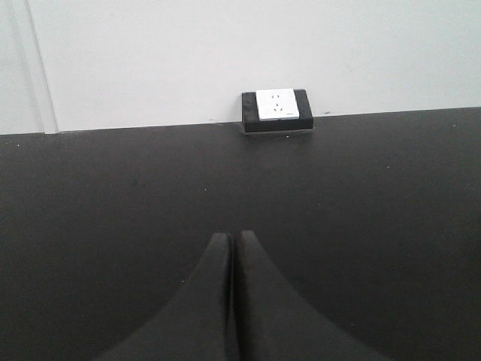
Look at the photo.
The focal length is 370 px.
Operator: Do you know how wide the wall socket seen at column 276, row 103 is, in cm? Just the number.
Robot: 8.5
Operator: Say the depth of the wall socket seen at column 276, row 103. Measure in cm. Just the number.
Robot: 80.8
